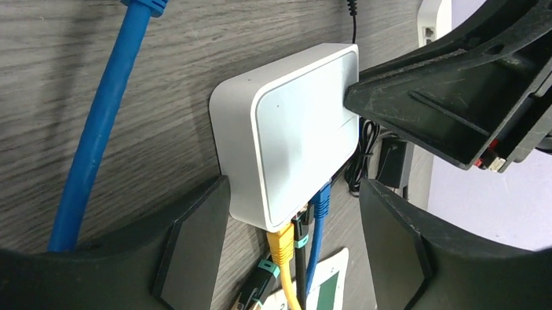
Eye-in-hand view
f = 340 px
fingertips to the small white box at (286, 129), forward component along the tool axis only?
0.7 in

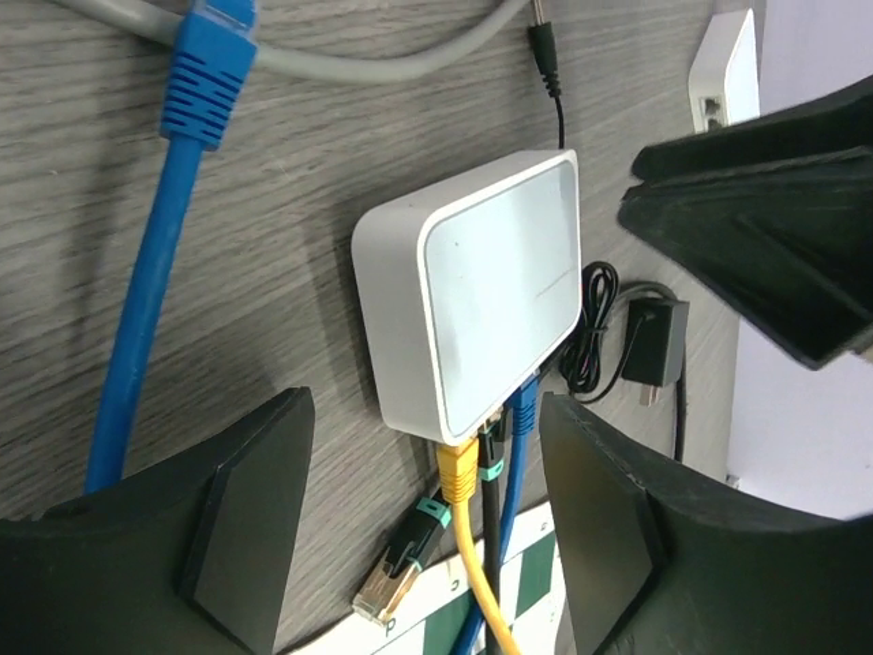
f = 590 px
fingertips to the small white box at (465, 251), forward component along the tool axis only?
1.6 in

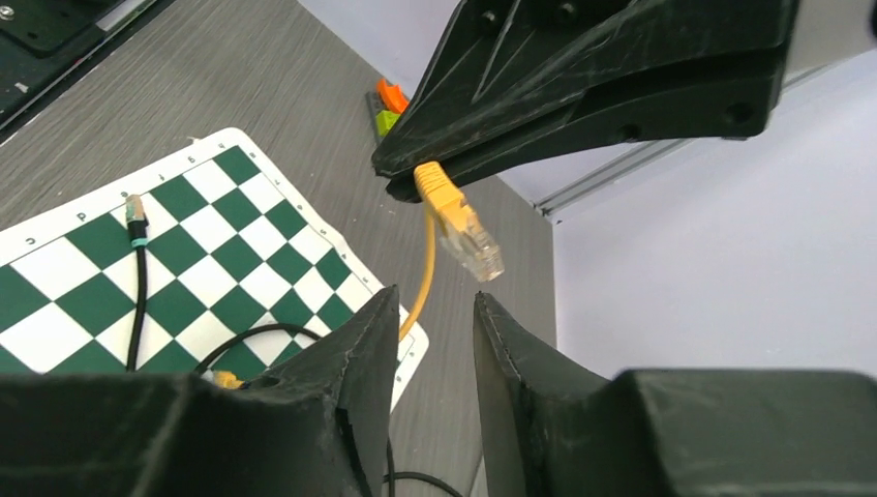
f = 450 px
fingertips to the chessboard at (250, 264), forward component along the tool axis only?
7.1 in

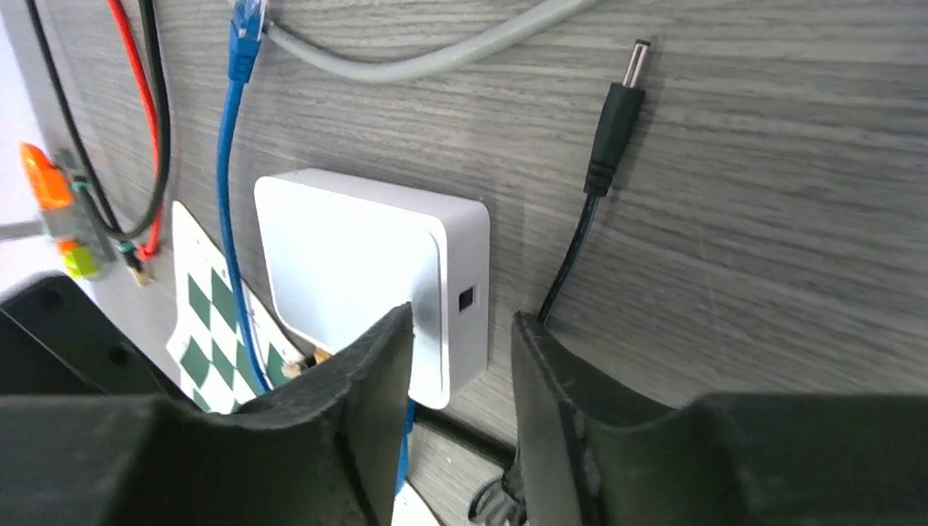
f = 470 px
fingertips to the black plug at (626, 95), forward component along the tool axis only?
0.6 in

